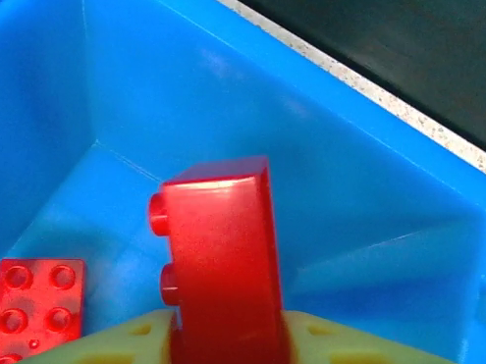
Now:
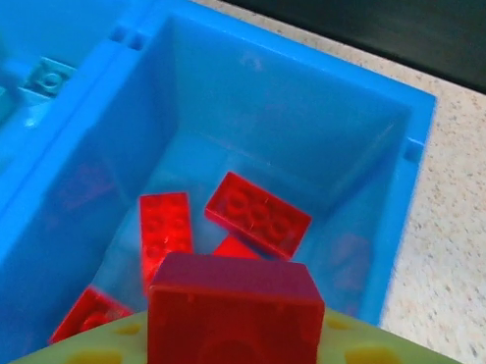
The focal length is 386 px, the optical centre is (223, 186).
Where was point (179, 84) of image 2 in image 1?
[91, 87]
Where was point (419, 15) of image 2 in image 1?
[445, 44]
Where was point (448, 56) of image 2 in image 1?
[463, 102]
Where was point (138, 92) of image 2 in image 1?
out of view
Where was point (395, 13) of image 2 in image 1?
[414, 34]
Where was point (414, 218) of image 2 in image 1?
hidden
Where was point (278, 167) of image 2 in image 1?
hidden
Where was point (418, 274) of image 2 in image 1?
out of view
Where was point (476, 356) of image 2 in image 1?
out of view
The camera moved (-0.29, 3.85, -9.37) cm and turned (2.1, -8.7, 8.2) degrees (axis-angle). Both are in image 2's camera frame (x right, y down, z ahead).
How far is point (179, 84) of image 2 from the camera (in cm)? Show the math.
Same point in image 1: (91, 87)
Lens distortion: small
Without the rotation = (91, 87) rotated by (-2.1, 8.7, -8.2) degrees = (143, 120)
Parallax in x = 143 - 179 = -36 px
Pixels from centre = 143 - 223 = -80 px
Depth = (focal length * move right - pixels from centre * move ahead) / parallax = (386 * (-0.29) - (-80) * (-9.37)) / (-36) = (-111.94 - 749.6) / (-36) = -861.54 / (-36) = 23.9 cm
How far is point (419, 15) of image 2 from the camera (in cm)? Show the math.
Same point in image 1: (445, 44)
Lens distortion: small
Without the rotation = (445, 44) rotated by (-2.1, 8.7, -8.2) degrees = (502, 9)
Parallax in x = 502 - 419 = 83 px
Pixels from centre = 502 - 223 = 279 px
Depth = (focal length * move right - pixels from centre * move ahead) / parallax = (386 * (-0.29) - 279 * (-9.37)) / 83 = (-111.94 - (-2614.23)) / 83 = 2502.29 / 83 = 30.1 cm
